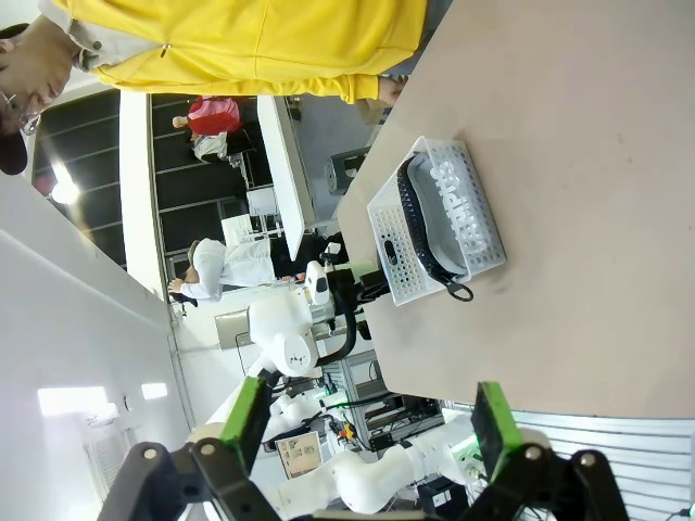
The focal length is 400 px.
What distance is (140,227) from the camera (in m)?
4.25

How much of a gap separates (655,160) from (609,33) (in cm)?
12.9

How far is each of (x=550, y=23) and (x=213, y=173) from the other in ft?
15.44

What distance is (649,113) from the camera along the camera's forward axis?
10.15 inches

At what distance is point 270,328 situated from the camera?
75.4 centimetres

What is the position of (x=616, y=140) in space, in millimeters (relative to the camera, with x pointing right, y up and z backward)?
(267, 128, -305)

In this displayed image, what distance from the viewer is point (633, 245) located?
31.1 centimetres

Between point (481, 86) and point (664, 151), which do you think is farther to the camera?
point (481, 86)

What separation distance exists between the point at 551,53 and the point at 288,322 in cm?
62.1

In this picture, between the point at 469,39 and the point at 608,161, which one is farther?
the point at 469,39

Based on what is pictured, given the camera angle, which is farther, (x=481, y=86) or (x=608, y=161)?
(x=481, y=86)

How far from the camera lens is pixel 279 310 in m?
0.76

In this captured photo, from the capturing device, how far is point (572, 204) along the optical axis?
0.38m

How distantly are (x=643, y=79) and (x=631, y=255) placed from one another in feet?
0.56

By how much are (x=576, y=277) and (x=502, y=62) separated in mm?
278

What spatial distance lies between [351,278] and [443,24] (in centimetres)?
50.1

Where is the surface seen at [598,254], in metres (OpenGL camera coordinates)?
(0.273, 0.019, -0.359)

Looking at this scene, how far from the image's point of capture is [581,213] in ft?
1.23

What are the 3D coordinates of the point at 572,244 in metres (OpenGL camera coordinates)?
(0.261, 0.032, -0.395)

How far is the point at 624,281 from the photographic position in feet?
1.08

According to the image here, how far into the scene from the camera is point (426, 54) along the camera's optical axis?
57.7 centimetres
